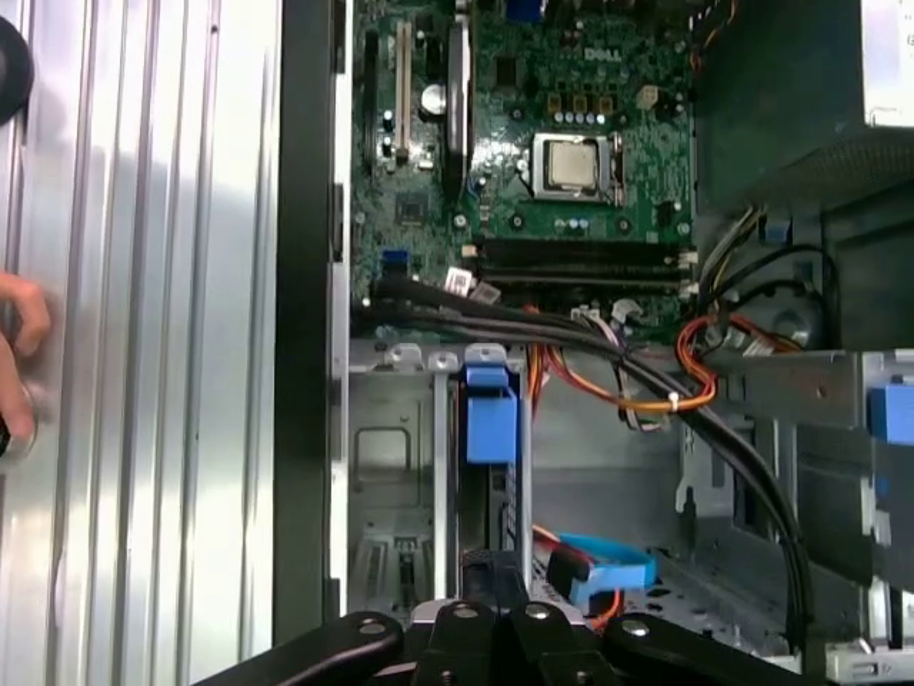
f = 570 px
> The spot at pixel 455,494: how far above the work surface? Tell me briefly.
It's 0.151 m up.
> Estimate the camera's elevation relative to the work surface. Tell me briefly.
The camera is at 0.388 m.
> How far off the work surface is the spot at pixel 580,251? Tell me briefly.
Its height is 0.022 m.
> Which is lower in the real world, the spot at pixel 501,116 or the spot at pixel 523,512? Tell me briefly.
The spot at pixel 501,116 is lower.
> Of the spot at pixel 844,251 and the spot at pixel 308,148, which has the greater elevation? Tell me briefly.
It's the spot at pixel 308,148.
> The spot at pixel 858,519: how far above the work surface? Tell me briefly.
It's 0.153 m up.
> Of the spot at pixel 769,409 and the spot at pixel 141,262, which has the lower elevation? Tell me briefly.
It's the spot at pixel 141,262.
